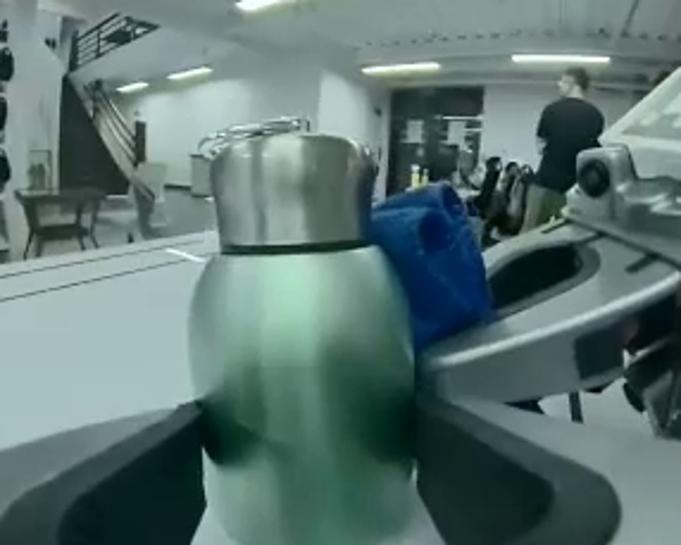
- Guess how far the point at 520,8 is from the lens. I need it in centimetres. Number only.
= 303.7
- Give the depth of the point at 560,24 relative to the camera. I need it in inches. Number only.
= 128.5
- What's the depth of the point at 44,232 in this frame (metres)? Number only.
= 2.150
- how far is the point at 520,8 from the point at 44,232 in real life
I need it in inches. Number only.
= 195.0
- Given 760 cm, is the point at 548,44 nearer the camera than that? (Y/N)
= Y.
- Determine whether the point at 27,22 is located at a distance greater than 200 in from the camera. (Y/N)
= N.
